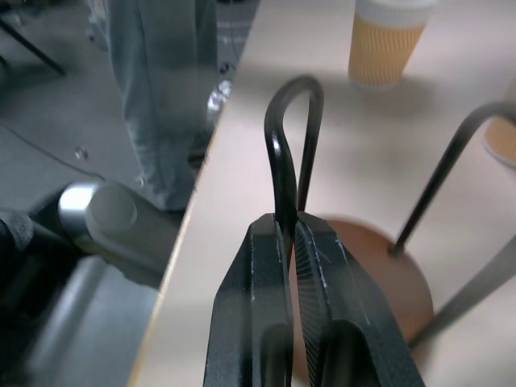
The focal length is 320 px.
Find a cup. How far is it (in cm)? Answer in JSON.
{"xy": [388, 26], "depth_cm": 27.7}
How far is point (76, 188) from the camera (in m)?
0.397
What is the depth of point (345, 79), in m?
0.338
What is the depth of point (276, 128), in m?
0.091
